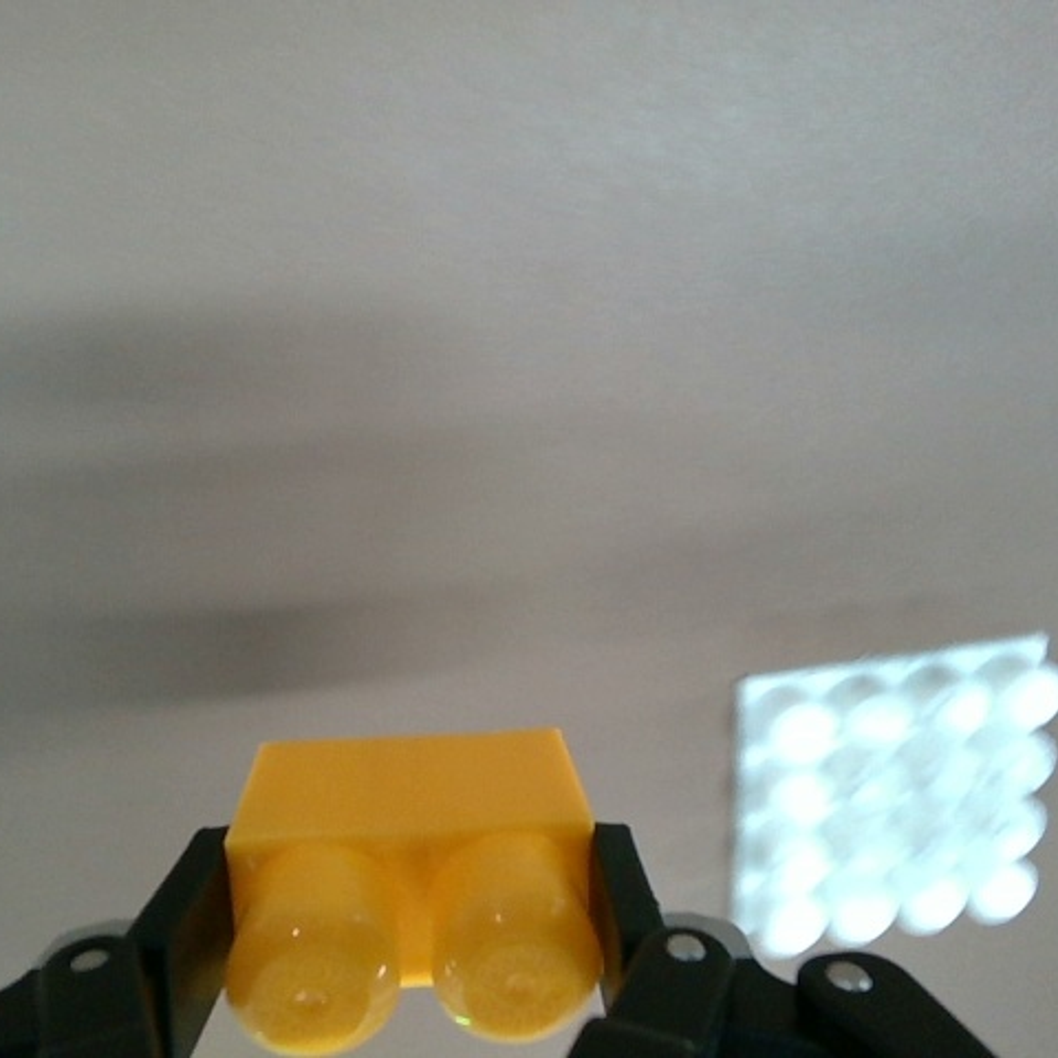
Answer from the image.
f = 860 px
distant one of the flat white studded square plate located at [893, 796], the small orange-yellow two-stud plastic brick located at [411, 902] = flat white studded square plate
the flat white studded square plate located at [893, 796]_width (centimetres) = 13.8
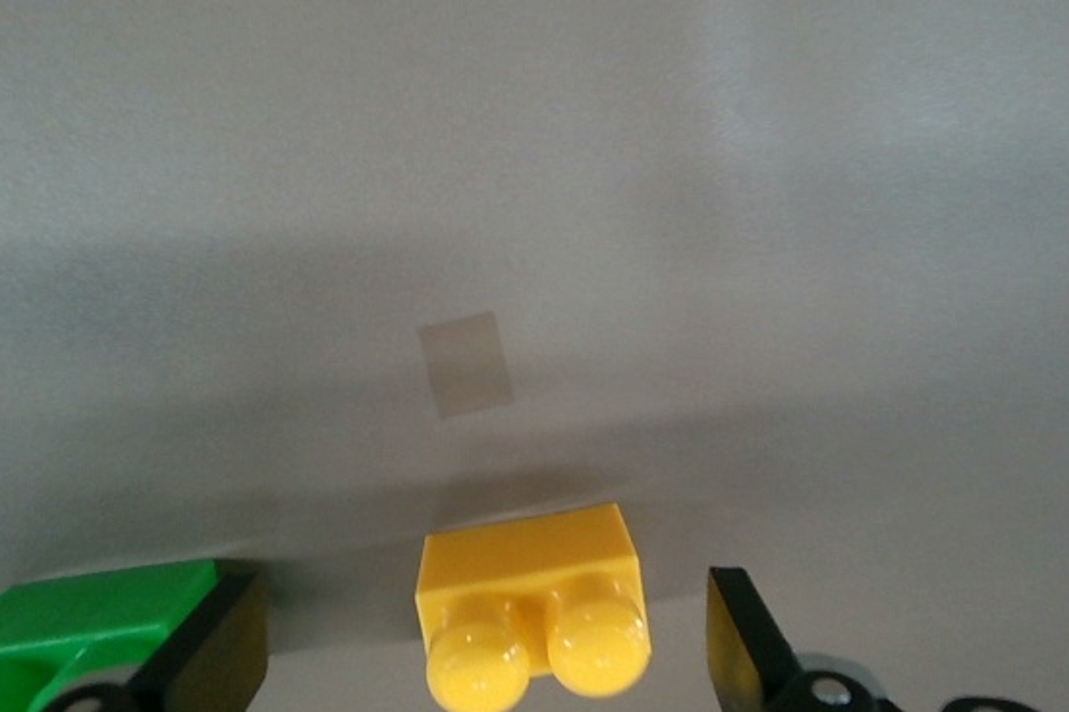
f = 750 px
the yellow block located at [531, 606]_width (centimetres) = 6.3
